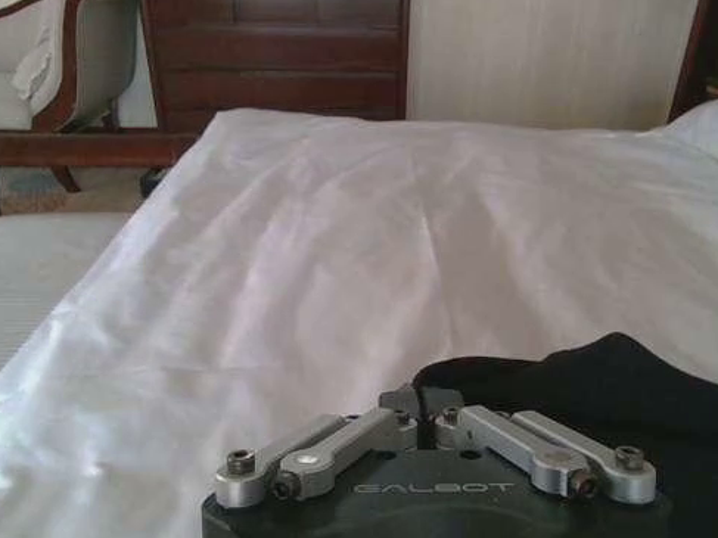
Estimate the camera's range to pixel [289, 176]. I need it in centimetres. The camera is 92.4 cm from pixel [289, 176].
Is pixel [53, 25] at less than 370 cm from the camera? yes
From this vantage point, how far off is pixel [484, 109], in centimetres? About 312.5 cm.
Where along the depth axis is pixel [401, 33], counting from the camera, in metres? It's 2.510 m away.
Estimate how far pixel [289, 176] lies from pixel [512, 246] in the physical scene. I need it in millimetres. My estimate is 387 mm.
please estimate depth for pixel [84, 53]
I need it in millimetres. I'd say 2354 mm.
